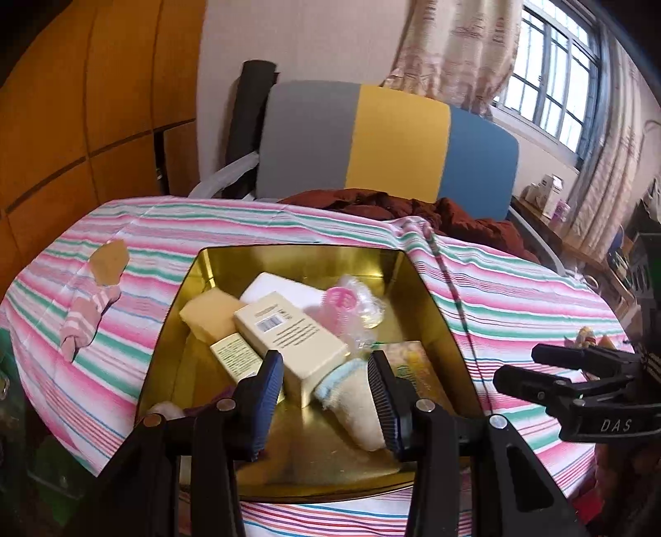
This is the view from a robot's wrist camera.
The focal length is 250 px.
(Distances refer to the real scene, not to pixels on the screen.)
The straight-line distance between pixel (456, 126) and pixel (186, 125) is fifty-one inches.
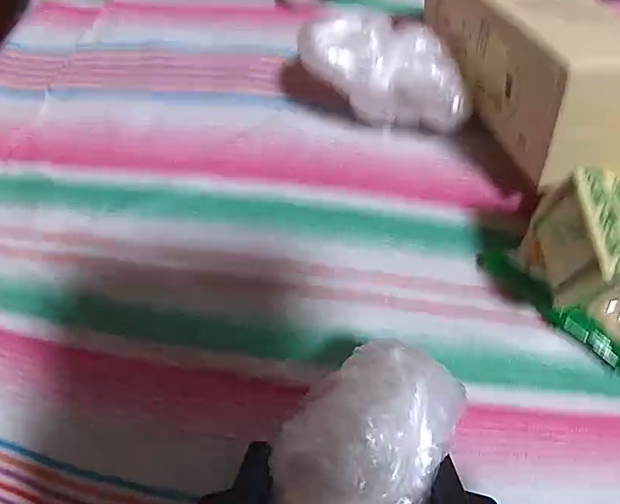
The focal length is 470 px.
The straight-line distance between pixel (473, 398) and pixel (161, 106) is six inches.
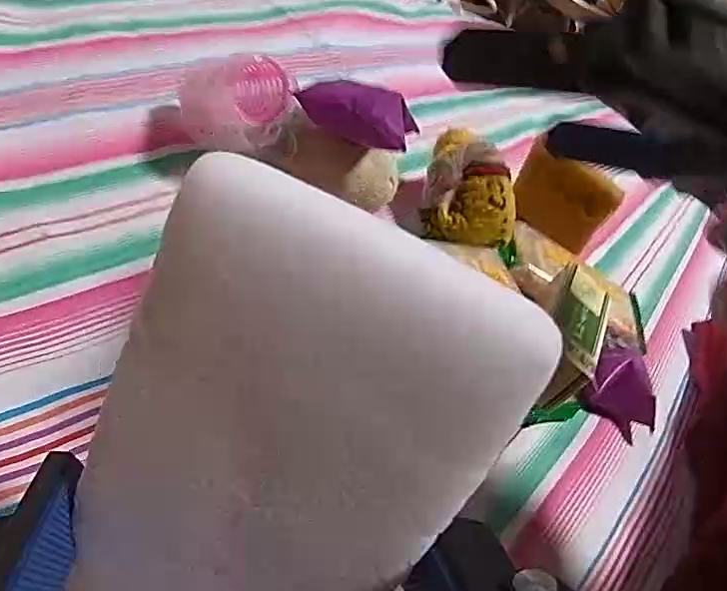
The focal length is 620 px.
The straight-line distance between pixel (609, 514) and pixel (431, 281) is ten inches.
